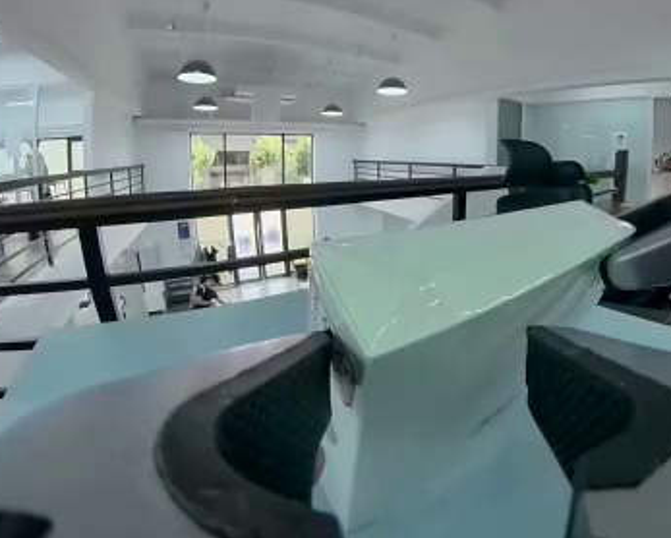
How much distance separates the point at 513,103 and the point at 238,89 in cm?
564.9

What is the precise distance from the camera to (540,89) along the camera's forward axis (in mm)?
2862

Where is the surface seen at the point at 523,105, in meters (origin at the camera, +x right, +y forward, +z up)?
(3.606, 4.285, 3.163)

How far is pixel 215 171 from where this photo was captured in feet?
20.941

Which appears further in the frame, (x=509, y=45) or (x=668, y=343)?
(x=509, y=45)

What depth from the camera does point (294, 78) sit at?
582.2 cm

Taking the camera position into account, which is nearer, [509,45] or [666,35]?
[666,35]

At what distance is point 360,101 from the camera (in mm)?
6324

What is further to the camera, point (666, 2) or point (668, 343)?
point (666, 2)

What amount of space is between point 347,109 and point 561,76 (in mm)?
5183

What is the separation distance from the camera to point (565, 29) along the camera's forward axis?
2.155 m

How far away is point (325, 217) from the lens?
7.995 meters

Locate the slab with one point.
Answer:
(455, 287)

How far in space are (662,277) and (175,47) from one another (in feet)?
21.541

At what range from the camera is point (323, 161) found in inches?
271.97

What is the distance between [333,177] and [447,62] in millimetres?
3893

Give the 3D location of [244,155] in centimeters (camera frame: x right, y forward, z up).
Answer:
(-216.7, 648.1, 245.2)

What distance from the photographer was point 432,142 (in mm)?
5302
